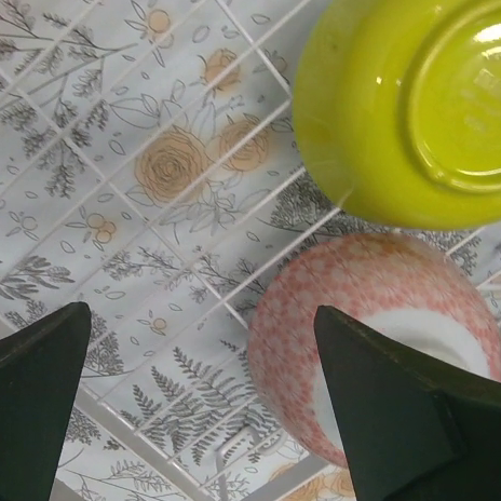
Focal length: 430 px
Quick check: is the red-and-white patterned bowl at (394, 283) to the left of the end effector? No.
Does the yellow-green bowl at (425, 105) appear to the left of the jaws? No.
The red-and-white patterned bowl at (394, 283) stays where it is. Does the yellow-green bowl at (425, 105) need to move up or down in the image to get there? down
